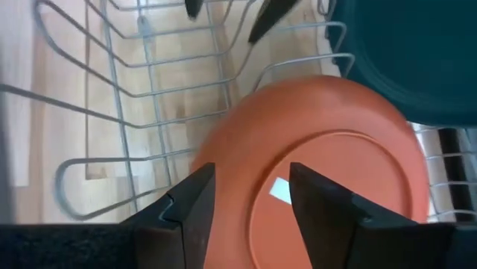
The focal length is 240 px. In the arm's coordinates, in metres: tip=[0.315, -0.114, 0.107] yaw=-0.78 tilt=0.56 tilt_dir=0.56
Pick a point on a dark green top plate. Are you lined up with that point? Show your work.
Dark green top plate: pixel (411, 37)
Going straight down, the gripper lands at: (245, 175)
Offset right in the image ≈ 0.158 m
Offset up in the image ≈ 0.124 m
Image right, in the arm's axes = (cos(yaw), sin(yaw)) = (cos(-0.78), sin(-0.78)) = (0.711, -0.703)
Image up, in the arm's axes = (-sin(yaw), cos(yaw)) = (0.703, 0.711)
Move = offset right · image right + offset up · image up = 0.158 · (0.711, -0.703) + 0.124 · (0.703, 0.711) = (0.200, -0.023) m
New position = tip + move = (0.315, -0.114) + (0.200, -0.023) = (0.515, -0.137) m
Length of the move = √(0.200² + (-0.023)²) = 0.201 m
Lined up (within 0.02 m)? 0.201 ≥ 0.02, so no
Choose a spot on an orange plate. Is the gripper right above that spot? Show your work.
Orange plate: pixel (315, 120)
Going straight down, the gripper lands at: (245, 175)
Offset right in the image ≈ 0.045 m
Offset up in the image ≈ 0.035 m
Image right, in the arm's axes = (cos(yaw), sin(yaw)) = (cos(-0.78), sin(-0.78)) = (0.711, -0.703)
Image up, in the arm's axes = (-sin(yaw), cos(yaw)) = (0.703, 0.711)
Move = offset right · image right + offset up · image up = 0.045 · (0.711, -0.703) + 0.035 · (0.703, 0.711) = (0.057, -0.007) m
New position = tip + move = (0.315, -0.114) + (0.057, -0.007) = (0.372, -0.121) m
Length of the move = √(0.057² + (-0.007)²) = 0.057 m
Lined up (within 0.02 m)? 0.057 ≥ 0.02, so no
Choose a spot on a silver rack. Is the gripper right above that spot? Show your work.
Silver rack: pixel (146, 33)
Going straight down, the gripper lands at: (245, 175)
Offset right in the image ≈ -0.084 m
Offset up in the image ≈ 0.135 m
Image right, in the arm's axes = (cos(yaw), sin(yaw)) = (cos(-0.78), sin(-0.78)) = (0.711, -0.703)
Image up, in the arm's axes = (-sin(yaw), cos(yaw)) = (0.703, 0.711)
Move = offset right · image right + offset up · image up = -0.084 · (0.711, -0.703) + 0.135 · (0.703, 0.711) = (0.035, 0.155) m
New position = tip + move = (0.315, -0.114) + (0.035, 0.155) = (0.350, 0.041) m
Length of the move = √(0.035² + 0.155²) = 0.159 m
Lined up (within 0.02 m)? 0.159 ≥ 0.02, so no
